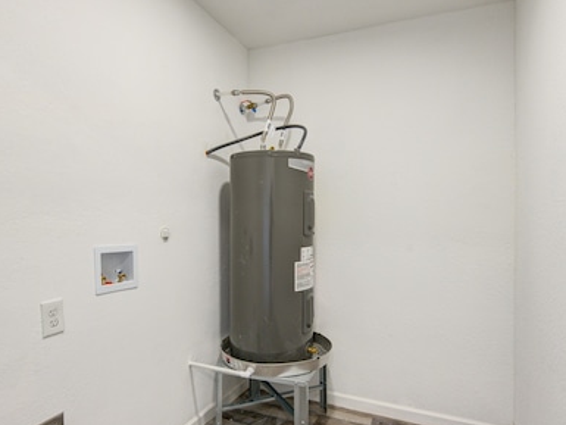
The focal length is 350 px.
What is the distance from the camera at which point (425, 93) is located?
2.06m

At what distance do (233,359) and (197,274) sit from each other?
0.50 metres

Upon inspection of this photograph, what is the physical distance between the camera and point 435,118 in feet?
6.69

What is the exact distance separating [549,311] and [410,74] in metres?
1.43

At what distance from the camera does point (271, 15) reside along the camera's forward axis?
2085 millimetres

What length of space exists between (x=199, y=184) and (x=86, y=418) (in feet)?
3.98

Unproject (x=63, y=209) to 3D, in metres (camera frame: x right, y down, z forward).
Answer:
(-0.80, -0.01, 1.24)

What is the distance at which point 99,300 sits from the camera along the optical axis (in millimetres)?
1362

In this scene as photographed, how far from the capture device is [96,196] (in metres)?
1.37

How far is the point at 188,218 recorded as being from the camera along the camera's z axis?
189 cm

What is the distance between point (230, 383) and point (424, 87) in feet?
7.10

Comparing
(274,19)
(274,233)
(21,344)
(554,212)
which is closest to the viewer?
(21,344)

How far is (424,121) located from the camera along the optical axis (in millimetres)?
2062

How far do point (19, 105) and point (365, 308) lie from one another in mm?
1960

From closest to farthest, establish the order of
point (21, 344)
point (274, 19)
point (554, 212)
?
point (21, 344)
point (554, 212)
point (274, 19)

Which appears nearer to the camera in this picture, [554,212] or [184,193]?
[554,212]

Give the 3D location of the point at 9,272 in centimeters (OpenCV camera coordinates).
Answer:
(-87, 19, 107)

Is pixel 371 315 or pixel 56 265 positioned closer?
pixel 56 265

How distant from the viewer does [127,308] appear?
4.87 ft

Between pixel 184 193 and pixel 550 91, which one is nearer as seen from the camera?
pixel 550 91

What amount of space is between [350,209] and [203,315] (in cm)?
110

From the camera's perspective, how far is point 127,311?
4.87 feet

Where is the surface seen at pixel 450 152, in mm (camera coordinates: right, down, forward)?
(943, -334, 2006)
